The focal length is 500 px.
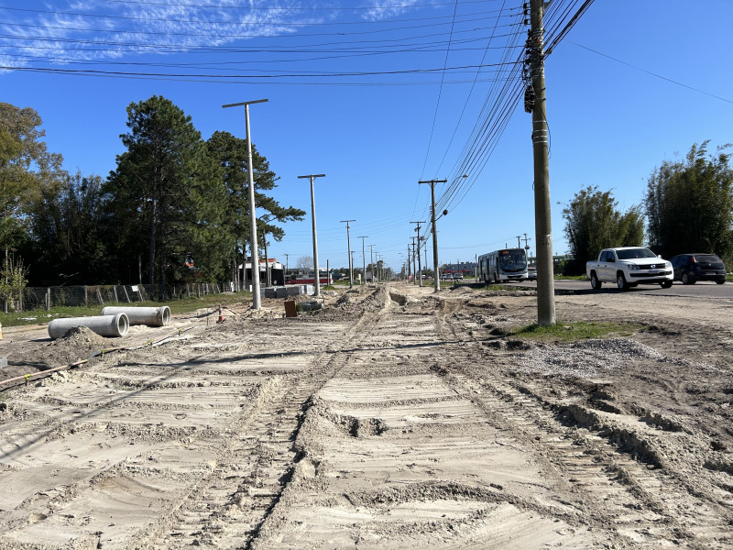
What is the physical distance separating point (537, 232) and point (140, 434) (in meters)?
9.67

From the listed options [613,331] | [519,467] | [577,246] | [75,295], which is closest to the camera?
[519,467]

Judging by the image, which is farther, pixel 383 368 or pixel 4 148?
pixel 4 148

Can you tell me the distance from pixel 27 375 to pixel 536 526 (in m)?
8.47

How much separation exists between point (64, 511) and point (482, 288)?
38491mm

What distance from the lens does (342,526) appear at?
338 cm

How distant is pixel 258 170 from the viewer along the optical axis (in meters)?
56.7

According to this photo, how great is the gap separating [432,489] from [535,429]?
5.85 ft

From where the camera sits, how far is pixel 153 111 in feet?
125

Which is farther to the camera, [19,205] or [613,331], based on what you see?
[19,205]

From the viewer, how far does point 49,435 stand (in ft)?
18.4

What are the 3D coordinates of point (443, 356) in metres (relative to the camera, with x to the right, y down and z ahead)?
(1.53, 1.60, 9.82)

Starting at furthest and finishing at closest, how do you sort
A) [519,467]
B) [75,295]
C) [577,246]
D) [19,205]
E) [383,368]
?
[577,246]
[19,205]
[75,295]
[383,368]
[519,467]

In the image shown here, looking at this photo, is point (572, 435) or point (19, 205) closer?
point (572, 435)

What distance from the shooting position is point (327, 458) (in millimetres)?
4605

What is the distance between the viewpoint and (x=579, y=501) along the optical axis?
11.7 ft

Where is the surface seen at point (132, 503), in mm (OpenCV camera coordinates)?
(-1841, 1798, 3916)

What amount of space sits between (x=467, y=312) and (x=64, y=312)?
867 inches

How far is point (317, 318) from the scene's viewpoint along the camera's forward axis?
1916 centimetres

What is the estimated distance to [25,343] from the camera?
1430cm

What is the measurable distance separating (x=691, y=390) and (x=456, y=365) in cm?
364

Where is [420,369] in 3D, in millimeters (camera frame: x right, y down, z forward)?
(923, 1633, 8570)

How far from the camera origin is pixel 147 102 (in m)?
38.1
